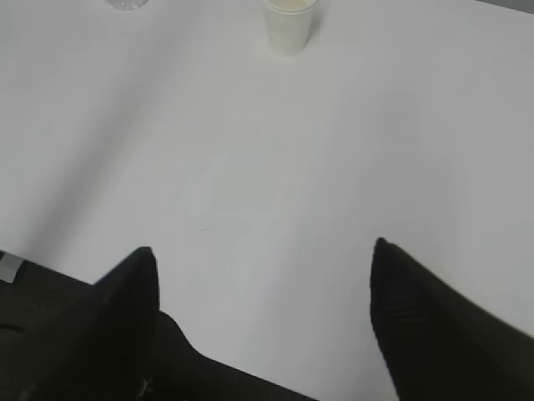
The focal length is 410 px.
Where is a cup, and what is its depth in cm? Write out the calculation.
Pixel: (289, 22)
Endpoints: (265, 27), (309, 27)
Size in pixels = 309 - 265 = 44 px
Actual size: about 5.9 cm
Distance = focal length * actual size / size in pixels = 410 * 5.9 / 44 = 55.0 cm
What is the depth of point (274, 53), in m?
0.586
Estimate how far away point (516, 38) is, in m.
0.600
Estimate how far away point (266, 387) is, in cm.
39.8
